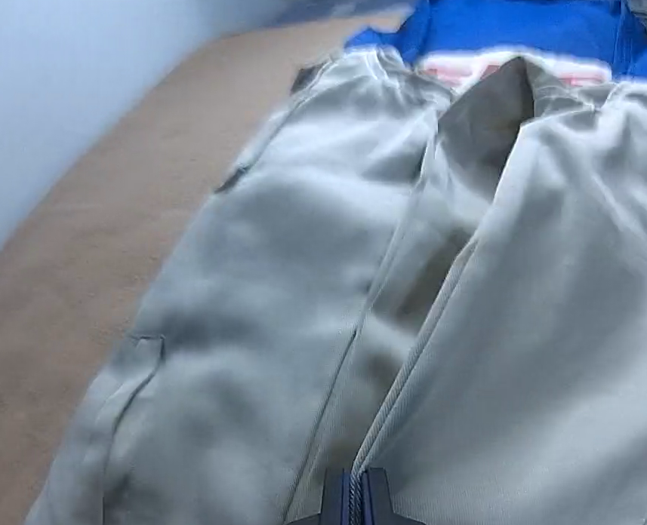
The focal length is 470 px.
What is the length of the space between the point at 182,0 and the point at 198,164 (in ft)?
1.377

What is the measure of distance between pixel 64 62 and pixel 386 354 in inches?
23.33

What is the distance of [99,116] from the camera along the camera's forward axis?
0.558m

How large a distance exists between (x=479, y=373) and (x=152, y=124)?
1.433 feet

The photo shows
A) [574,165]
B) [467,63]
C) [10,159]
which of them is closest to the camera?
[574,165]

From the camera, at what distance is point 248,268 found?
0.739 ft

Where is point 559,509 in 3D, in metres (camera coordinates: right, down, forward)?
(0.073, 0.073, 0.114)

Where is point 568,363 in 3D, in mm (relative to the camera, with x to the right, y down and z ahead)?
(88, 33, 148)

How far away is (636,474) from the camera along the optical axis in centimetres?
11.4

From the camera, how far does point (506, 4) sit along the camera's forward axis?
16.45 inches

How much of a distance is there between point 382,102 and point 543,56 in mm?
176

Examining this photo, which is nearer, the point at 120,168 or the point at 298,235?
the point at 298,235

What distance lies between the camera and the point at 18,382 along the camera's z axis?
10.70 inches

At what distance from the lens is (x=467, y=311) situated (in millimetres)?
157

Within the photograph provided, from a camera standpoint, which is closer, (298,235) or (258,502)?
(258,502)

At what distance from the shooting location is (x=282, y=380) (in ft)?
0.590

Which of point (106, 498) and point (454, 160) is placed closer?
point (106, 498)

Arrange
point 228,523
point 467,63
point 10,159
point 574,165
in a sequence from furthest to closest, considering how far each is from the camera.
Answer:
1. point 10,159
2. point 467,63
3. point 574,165
4. point 228,523

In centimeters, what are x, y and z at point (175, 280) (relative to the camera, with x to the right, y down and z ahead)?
(-7.7, 0.8, 23.6)

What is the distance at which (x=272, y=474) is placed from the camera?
0.155 metres

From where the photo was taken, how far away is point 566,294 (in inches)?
6.35

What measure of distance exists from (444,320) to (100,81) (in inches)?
23.32

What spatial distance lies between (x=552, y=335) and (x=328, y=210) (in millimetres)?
121
